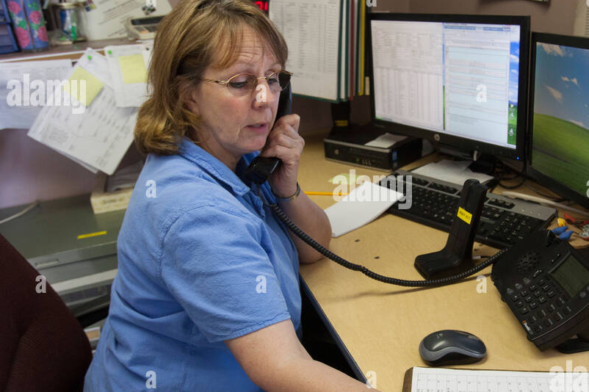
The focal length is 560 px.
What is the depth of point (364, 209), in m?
1.480
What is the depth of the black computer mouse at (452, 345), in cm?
90.0
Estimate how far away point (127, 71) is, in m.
1.700
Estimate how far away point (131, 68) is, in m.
1.699
